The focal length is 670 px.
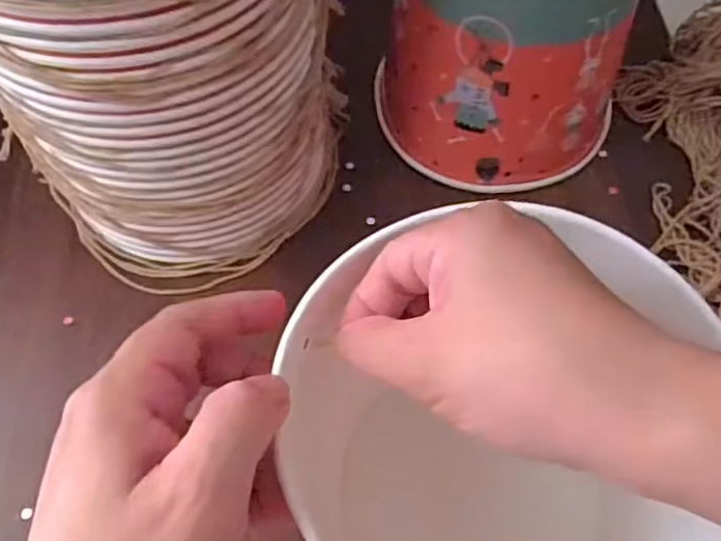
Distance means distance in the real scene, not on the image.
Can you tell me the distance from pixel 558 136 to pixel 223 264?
21.5 cm

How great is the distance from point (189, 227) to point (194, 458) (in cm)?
21.2

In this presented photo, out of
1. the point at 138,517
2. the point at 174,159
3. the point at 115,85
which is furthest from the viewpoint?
the point at 174,159

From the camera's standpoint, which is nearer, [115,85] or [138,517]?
[138,517]

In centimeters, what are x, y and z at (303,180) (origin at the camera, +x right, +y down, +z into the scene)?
(-3.3, -5.3, 40.4)

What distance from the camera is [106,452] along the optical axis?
7.34 inches

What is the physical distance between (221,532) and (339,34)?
0.416 m

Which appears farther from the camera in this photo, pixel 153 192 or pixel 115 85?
pixel 153 192

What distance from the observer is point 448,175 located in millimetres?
429

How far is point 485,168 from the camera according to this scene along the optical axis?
416 millimetres

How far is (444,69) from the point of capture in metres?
0.376

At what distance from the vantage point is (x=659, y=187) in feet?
1.403

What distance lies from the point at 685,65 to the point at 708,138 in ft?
0.169

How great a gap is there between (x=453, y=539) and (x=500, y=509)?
28 mm

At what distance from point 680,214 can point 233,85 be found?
11.01 inches

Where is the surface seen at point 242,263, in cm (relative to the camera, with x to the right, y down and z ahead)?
(-6.9, -0.3, 40.5)

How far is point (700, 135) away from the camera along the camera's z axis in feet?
1.437

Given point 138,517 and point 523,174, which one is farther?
point 523,174

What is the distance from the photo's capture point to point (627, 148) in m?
0.446

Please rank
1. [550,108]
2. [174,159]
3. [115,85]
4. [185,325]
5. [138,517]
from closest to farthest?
[138,517] → [185,325] → [115,85] → [174,159] → [550,108]

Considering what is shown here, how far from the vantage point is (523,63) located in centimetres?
35.6

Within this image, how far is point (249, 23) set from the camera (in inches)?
11.68

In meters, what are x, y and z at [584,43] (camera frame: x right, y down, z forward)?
(0.117, -0.118, 0.349)
